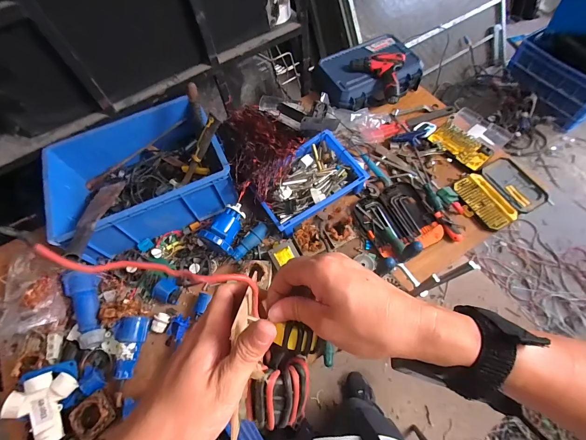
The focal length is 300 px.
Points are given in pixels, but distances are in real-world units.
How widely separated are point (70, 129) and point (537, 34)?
2.68m

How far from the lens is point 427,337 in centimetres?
19.5

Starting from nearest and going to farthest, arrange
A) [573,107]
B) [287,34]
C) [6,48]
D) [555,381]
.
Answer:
[555,381]
[6,48]
[287,34]
[573,107]

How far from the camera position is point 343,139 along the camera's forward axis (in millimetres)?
1001

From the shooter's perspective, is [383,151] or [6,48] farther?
[383,151]

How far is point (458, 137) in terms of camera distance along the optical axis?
3.308 feet

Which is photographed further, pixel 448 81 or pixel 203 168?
pixel 448 81

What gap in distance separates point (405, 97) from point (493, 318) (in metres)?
1.10

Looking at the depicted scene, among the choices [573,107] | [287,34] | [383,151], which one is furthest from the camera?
[573,107]

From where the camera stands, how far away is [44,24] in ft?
2.31

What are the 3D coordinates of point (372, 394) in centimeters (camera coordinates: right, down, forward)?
(33.5, 73.5, 124.9)

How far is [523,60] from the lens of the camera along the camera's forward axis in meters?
2.03

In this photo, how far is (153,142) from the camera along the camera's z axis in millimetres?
1003

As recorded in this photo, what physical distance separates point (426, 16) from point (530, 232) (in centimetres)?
152.8

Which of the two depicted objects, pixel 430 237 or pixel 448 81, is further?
pixel 448 81

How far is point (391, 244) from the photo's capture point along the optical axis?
0.83m

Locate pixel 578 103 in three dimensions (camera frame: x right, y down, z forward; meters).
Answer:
(1.817, -0.740, 1.887)

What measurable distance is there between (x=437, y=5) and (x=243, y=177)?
2.08 m

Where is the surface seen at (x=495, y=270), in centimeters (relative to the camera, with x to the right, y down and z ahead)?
(107.6, 26.8, 157.2)

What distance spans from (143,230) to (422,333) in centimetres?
83.8

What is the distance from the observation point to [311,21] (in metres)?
1.84

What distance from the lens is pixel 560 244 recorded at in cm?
159.3

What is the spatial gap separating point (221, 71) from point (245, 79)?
377mm
